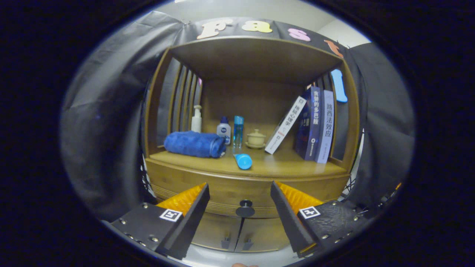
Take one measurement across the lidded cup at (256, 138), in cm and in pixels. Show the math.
Physical size ≈ 7.3 cm
Opposite edges: (247, 138), (265, 139)
Size in the image = √((265 - 247)² + (139 - 138)²) = 18 px
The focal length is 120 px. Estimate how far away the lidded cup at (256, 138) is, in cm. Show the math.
Distance from the camera = focal length × physical size / size in the image = 120 × 7.3 / 18 = 48.7 cm
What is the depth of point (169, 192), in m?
0.243
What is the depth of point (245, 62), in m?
0.371
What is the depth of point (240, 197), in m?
0.228
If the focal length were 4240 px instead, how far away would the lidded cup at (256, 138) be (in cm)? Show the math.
Distance from the camera = focal length × physical size / size in the image = 4240 × 7.3 / 18 = 1719.6 cm
